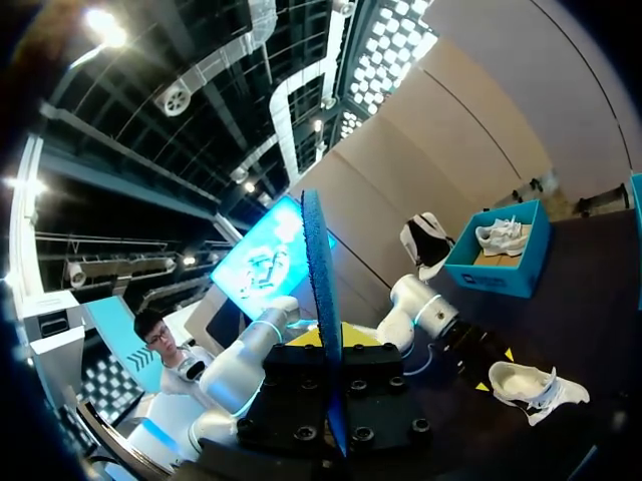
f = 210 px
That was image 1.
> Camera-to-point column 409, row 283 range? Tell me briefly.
Depth: 0.53 metres.
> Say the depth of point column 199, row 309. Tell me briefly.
It's roughly 2.19 metres from the lens.
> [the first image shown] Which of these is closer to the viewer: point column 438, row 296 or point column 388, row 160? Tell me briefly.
Point column 438, row 296 is closest.
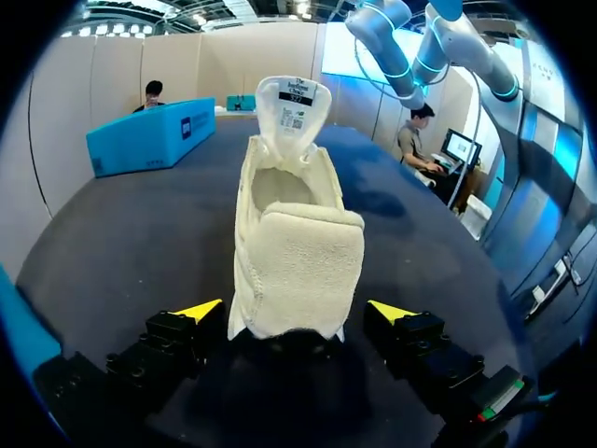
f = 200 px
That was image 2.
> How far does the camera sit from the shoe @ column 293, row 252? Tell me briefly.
About 0.07 metres.
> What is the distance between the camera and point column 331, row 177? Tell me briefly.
0.14 metres from the camera.
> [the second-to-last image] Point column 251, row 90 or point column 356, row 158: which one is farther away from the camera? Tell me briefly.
Probably point column 251, row 90.
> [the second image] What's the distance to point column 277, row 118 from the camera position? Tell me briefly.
Close to 0.18 metres.
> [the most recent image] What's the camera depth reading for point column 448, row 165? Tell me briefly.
That's 1.80 metres.
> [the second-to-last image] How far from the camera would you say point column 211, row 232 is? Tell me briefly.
It's 6.12 metres away.
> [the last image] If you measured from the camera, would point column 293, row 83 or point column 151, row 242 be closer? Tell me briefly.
Pretty sure it's point column 293, row 83.
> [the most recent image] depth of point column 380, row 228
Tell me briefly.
Roughly 0.27 metres.
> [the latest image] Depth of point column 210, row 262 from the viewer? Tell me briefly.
0.19 metres or so.
